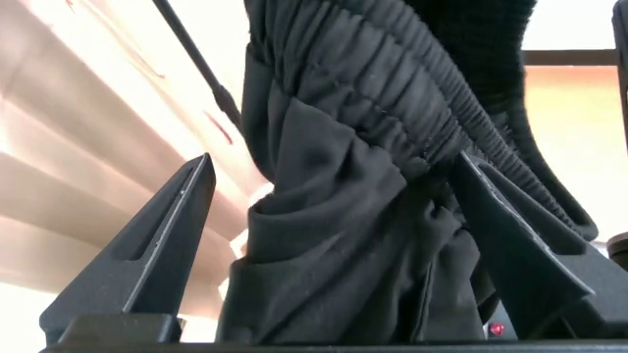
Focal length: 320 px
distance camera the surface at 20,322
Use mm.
719

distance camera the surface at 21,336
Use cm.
73.9

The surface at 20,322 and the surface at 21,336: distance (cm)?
5.0

